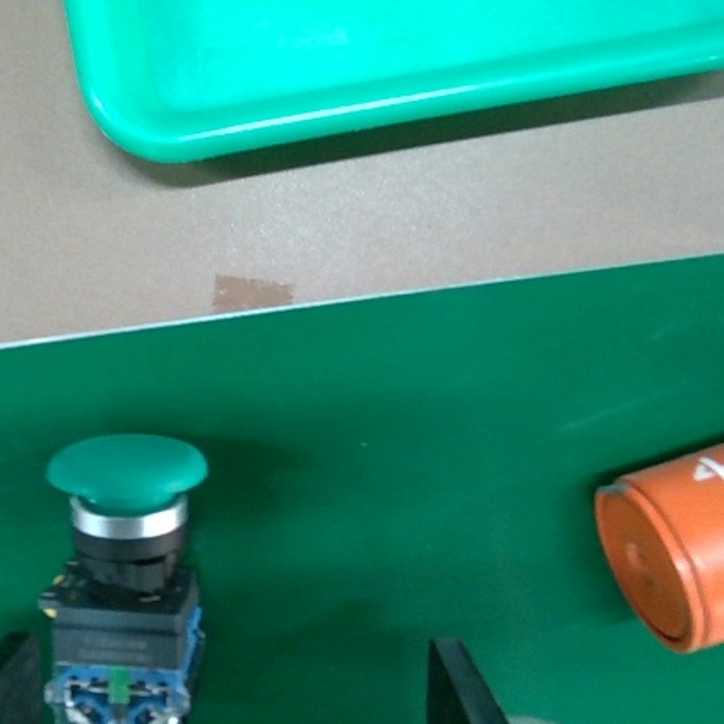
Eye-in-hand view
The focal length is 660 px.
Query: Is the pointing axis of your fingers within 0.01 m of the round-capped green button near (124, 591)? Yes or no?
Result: No.
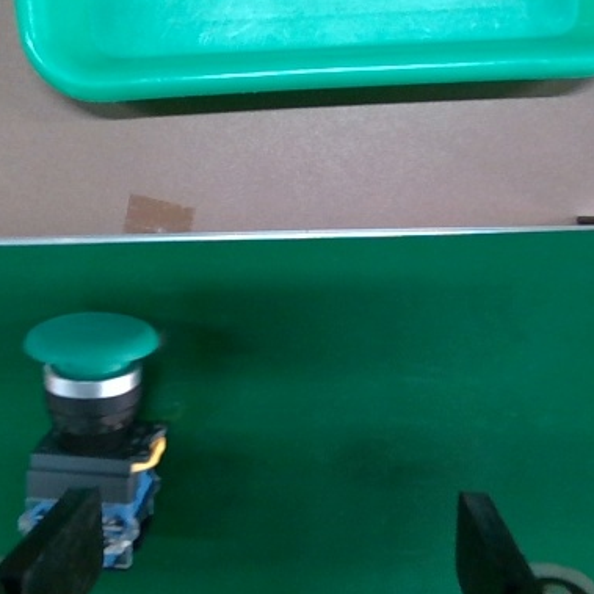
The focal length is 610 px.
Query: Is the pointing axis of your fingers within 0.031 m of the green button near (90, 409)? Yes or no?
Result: No.
